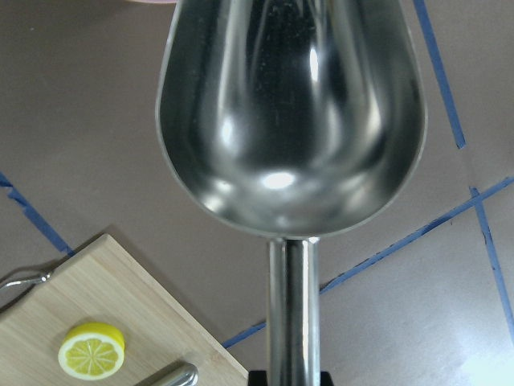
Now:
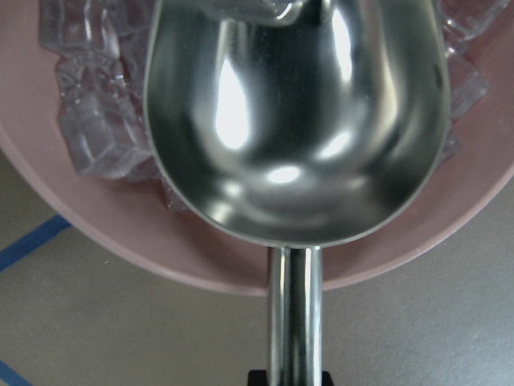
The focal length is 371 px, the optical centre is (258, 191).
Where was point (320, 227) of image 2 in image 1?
moved
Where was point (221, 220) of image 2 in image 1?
moved
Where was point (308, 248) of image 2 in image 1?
moved
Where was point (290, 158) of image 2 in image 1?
moved
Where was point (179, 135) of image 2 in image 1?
moved
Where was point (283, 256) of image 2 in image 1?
moved
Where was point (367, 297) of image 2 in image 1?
hidden
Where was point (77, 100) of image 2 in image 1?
out of view
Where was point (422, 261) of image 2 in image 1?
hidden
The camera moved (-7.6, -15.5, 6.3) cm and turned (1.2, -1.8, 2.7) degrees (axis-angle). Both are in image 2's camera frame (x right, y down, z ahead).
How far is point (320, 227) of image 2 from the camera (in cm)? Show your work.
Same point in image 1: it moved, so can't triangulate
Depth ~ 12.2 cm
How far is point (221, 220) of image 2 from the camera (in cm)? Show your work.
Same point in image 1: it moved, so can't triangulate
Depth ~ 12.1 cm
